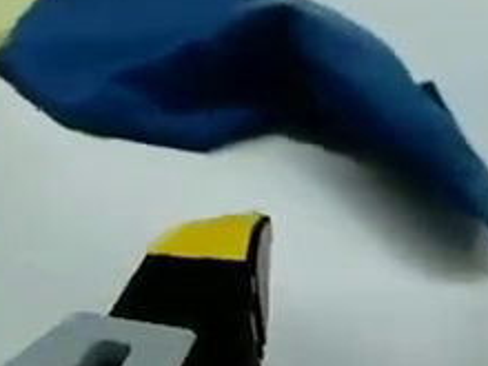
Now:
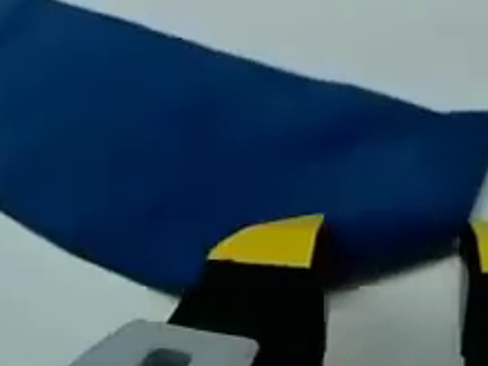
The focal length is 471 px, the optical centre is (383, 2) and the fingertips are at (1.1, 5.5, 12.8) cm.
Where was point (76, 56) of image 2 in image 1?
[192, 22]
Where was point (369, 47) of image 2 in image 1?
[475, 99]
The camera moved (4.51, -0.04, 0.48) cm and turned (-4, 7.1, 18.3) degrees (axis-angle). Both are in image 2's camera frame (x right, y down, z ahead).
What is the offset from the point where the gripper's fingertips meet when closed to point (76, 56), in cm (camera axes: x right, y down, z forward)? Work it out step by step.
Same point in image 1: (192, 22)
Lens distortion: too large to triangulate
Estimated depth ≈ 21.1 cm
Right of the camera ≈ -16.3 cm
Down from the camera ≈ 2.9 cm
Offset = (right, down, depth) - fingertips = (-16.3, 2.9, 21.1) - (1.1, 5.5, 12.8) = (-17.4, -2.6, 8.3) cm
Would the fingertips close on that exact spot? no
